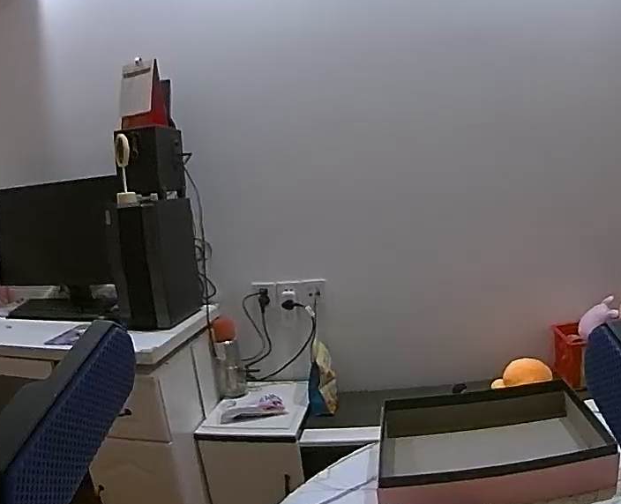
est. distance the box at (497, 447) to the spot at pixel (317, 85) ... 1.32m.
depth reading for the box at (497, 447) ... 0.69m.
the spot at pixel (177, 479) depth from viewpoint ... 1.35m.
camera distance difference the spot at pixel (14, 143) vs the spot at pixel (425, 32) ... 0.30m.
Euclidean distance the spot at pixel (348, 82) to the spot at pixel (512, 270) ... 0.81m.
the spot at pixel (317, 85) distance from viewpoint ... 1.70m.
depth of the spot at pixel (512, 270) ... 1.67m.
